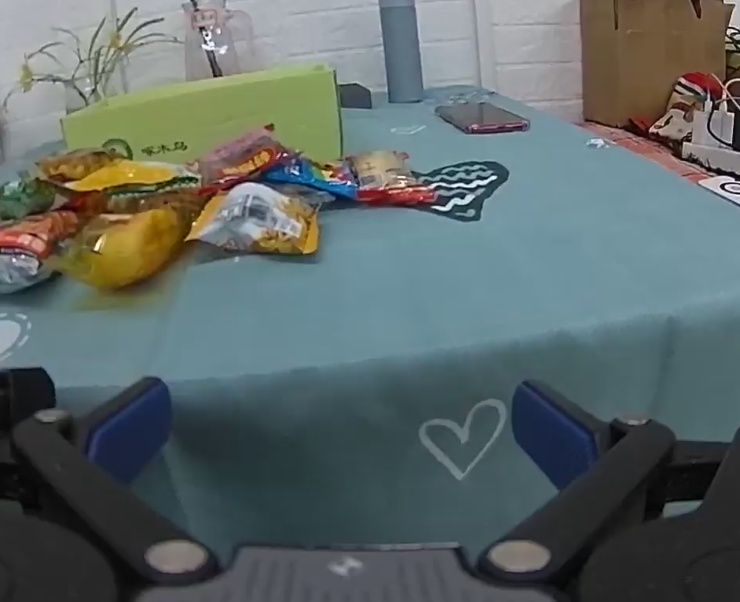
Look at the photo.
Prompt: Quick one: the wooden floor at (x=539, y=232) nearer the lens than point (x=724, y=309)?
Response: I can't tell, because I don't see any wooden floor.

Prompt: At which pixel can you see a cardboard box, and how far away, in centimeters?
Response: (x=647, y=60), 88.5 centimeters

